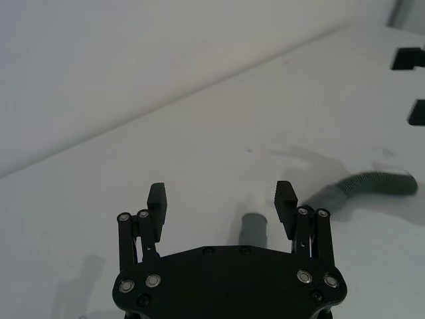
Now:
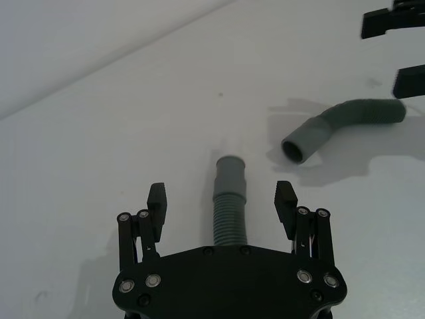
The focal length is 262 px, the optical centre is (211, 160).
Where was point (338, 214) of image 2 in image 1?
[349, 277]
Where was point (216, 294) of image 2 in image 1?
on the gripper
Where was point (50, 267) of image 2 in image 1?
[98, 298]
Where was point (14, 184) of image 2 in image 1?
[72, 220]
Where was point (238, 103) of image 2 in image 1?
[263, 161]
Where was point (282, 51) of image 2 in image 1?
[306, 113]
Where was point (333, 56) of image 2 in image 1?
[352, 122]
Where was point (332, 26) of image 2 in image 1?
[353, 92]
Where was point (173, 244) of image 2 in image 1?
hidden
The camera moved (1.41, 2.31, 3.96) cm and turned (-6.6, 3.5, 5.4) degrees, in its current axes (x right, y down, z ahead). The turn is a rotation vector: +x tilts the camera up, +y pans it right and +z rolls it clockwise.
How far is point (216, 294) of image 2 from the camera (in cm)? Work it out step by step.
Same point in image 1: it moves with the camera, so can't triangulate
Depth ≈ 8.7 cm
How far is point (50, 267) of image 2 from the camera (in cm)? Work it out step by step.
Same point in image 1: (98, 298)
Lens distortion: small
Corrected for the turn = (98, 298) rotated by (6.6, -3.5, -5.4) degrees = (97, 275)
Parallax in x = 97 − 50 = 47 px
Pixels from centre = 97 − 211 = -114 px
Depth = (focal length × move right − pixels from centre × move ahead) ÷ parallax = (262 × 1.41 − (-114) × 3.96) ÷ 47 = (369.42 − (-451.44)) ÷ 47 = 820.86 ÷ 47 = 17.5 cm
